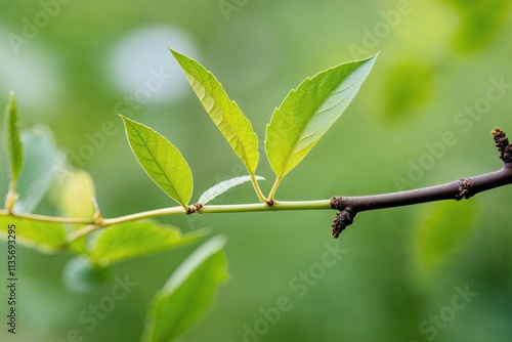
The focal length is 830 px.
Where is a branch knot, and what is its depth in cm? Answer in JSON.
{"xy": [342, 221], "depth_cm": 21.9}
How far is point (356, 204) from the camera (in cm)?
21.9
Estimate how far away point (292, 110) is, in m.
0.220
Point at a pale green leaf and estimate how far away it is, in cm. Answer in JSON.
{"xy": [222, 112], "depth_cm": 22.2}
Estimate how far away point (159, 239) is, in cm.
30.3
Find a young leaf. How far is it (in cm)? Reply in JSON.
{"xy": [311, 113], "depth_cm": 22.1}
